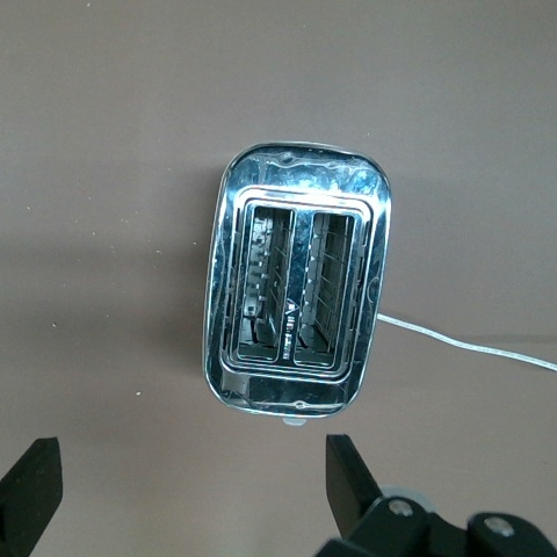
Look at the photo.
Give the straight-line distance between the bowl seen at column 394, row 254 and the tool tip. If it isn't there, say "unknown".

unknown

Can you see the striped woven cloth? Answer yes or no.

No.

